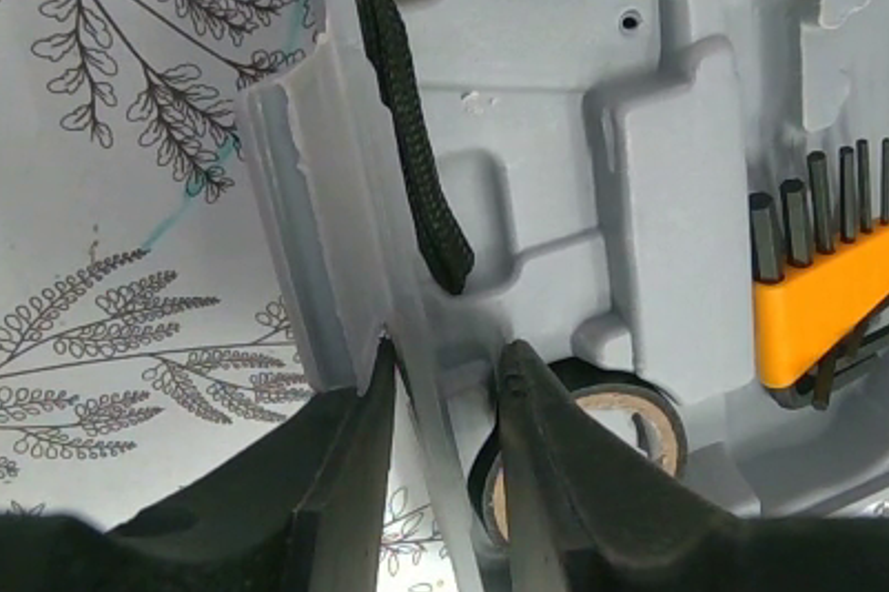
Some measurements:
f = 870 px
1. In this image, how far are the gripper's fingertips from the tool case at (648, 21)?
6.5 cm
